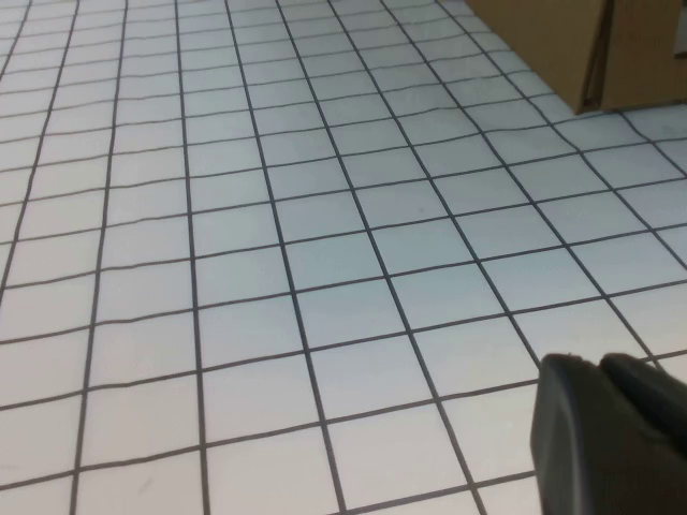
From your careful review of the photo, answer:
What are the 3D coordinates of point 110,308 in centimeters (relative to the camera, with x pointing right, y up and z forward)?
(-11.3, -2.2, 32.3)

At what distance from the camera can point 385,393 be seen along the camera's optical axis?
0.277m

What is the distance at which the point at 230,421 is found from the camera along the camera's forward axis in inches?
10.62

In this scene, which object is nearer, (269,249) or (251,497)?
(251,497)

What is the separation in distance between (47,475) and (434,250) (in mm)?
206

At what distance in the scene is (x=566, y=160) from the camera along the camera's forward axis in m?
0.403

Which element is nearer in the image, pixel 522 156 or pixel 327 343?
pixel 327 343

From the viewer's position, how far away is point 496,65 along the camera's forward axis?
50.7 cm

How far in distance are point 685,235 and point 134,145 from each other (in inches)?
13.32

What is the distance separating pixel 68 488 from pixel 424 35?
1.476 ft

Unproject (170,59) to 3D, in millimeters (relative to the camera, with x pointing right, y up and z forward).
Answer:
(-139, 169, 544)

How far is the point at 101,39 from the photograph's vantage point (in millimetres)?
582

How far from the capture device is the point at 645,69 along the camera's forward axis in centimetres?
41.7

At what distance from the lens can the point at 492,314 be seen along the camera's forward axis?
0.308m

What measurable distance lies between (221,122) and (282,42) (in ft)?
0.460

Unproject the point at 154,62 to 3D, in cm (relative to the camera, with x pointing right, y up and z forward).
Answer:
(-15.1, 16.5, 54.0)

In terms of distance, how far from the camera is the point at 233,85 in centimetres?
50.2

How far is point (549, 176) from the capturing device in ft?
1.284

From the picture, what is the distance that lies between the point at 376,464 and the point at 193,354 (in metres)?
0.099

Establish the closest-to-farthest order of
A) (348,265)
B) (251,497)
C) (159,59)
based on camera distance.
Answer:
(251,497) < (348,265) < (159,59)

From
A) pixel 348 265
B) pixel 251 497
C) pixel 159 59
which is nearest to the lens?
pixel 251 497

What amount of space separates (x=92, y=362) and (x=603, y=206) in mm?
279

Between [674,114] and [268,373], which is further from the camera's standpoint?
[674,114]
